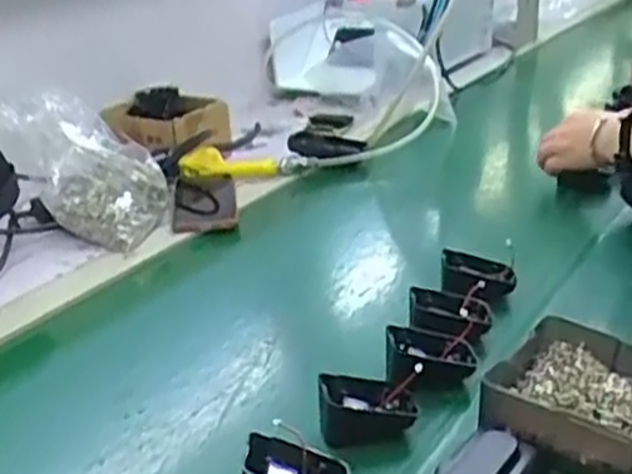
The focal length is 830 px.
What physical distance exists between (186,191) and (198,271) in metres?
0.18

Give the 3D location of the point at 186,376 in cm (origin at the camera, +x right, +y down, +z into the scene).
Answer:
(-10.6, 11.4, 67.3)

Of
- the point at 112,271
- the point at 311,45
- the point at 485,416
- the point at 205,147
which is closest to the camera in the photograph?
the point at 485,416

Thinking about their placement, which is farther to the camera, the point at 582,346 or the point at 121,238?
the point at 121,238

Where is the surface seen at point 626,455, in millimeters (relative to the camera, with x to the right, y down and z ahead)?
(187, 132, 509)

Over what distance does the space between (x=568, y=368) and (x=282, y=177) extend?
570 millimetres

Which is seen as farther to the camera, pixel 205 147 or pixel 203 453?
pixel 205 147

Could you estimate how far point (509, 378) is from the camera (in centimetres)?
61.3

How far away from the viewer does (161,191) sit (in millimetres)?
975

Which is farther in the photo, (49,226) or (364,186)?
(364,186)

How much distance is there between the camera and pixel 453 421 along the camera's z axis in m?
0.60

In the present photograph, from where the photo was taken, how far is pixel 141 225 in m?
0.93

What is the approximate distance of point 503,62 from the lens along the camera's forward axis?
1812 mm

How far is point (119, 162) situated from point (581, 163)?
1.811 feet

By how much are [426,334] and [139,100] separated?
74.7 cm

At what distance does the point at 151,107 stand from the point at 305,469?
2.764 feet

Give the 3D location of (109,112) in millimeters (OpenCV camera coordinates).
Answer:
(-298, -180, 1181)

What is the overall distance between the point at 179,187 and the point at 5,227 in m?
0.27

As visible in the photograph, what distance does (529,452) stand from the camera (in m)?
0.53

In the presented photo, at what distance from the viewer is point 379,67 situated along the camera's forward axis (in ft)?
4.80

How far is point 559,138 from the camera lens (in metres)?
0.97

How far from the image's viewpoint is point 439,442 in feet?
1.94

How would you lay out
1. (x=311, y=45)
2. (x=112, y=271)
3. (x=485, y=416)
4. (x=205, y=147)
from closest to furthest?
(x=485, y=416) → (x=112, y=271) → (x=205, y=147) → (x=311, y=45)
